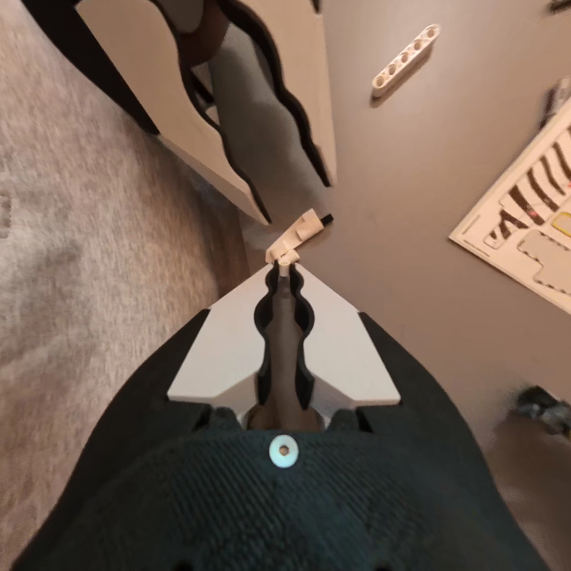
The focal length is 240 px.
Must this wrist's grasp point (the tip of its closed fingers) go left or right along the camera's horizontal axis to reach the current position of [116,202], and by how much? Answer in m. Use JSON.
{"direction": "left", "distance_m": 0.101}

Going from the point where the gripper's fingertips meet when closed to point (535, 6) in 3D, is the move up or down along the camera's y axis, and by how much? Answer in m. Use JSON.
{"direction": "up", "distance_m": 0.128}

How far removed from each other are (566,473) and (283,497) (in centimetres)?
18.1

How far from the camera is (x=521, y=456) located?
13.2 cm

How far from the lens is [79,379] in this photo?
123mm

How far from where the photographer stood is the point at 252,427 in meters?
0.171

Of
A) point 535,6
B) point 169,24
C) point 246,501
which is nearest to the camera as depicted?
point 246,501

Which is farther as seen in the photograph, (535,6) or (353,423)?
(535,6)

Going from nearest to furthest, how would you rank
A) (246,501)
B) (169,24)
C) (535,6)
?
(246,501) → (169,24) → (535,6)

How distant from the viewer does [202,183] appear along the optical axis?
0.551ft

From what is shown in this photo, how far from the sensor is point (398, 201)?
14.6cm

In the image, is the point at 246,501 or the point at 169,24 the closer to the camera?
the point at 246,501

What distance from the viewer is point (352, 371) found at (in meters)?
0.071

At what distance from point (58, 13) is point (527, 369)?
0.254m

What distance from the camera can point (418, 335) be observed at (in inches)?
5.72

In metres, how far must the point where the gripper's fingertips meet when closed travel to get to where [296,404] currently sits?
0.100

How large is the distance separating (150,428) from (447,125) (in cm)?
19.3

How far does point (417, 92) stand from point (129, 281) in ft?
0.663

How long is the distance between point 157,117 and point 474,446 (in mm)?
149

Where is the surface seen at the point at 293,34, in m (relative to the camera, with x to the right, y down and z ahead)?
(0.003, -0.096, 0.091)

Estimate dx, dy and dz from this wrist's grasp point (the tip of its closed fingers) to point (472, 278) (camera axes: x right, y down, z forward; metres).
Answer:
(0.106, 0.010, -0.017)

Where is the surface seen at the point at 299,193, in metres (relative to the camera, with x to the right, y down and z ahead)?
(0.009, -0.062, 0.163)

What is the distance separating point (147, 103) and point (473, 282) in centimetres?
18.1

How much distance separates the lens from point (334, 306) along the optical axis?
0.316 ft

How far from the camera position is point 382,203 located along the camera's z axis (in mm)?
148

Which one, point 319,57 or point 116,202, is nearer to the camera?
point 319,57

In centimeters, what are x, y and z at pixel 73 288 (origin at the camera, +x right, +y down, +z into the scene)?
(-11.8, 0.1, 13.3)
